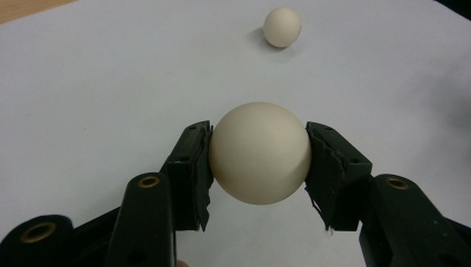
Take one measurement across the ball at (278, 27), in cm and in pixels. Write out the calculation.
True size ≈ 3.8 cm
Edges: (263, 27), (300, 27)
Size in pixels = 300 − 263 = 37 px
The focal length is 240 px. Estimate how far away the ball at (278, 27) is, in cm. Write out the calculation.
Distance = focal length × true size / size in pixels = 240 × 3.8 / 37 = 24.6 cm
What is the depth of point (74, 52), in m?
0.229
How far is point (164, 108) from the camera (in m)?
0.214
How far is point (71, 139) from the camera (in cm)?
18.8
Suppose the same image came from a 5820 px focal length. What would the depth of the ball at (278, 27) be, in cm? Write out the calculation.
Distance = focal length × true size / size in pixels = 5820 × 3.8 / 37 = 597.7 cm
